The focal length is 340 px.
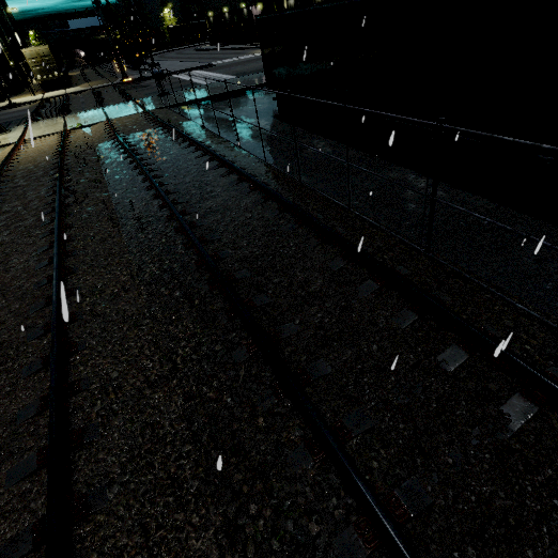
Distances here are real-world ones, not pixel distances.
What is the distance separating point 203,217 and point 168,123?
34.6 feet

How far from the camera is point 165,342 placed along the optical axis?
4987 millimetres

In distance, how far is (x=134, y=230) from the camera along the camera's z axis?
788cm

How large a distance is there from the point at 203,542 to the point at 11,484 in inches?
83.1

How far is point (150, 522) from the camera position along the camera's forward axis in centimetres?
321

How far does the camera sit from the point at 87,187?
1051 cm

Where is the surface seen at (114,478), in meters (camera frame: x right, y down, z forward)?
(-1.59, 1.92, 3.53)

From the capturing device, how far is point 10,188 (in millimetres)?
11455

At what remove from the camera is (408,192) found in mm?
8043

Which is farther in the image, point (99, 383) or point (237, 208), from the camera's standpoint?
point (237, 208)

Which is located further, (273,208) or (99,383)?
(273,208)

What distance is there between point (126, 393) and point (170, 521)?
161cm

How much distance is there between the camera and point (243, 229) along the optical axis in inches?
275

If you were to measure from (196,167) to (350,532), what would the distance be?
986 centimetres

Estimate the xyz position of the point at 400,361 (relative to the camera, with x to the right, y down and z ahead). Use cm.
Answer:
(141, 94, 397)

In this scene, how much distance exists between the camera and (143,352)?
14.9 feet

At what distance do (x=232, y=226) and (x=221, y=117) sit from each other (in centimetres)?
1258

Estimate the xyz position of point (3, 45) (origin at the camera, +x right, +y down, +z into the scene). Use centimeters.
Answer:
(-4792, -4096, 5946)

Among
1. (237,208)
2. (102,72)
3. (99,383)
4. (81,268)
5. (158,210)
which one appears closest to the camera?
(99,383)

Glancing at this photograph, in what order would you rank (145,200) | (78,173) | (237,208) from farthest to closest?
(78,173)
(145,200)
(237,208)

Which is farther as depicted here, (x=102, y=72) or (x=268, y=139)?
(x=102, y=72)

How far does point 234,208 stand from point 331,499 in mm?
6065

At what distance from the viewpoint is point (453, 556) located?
2.62 meters
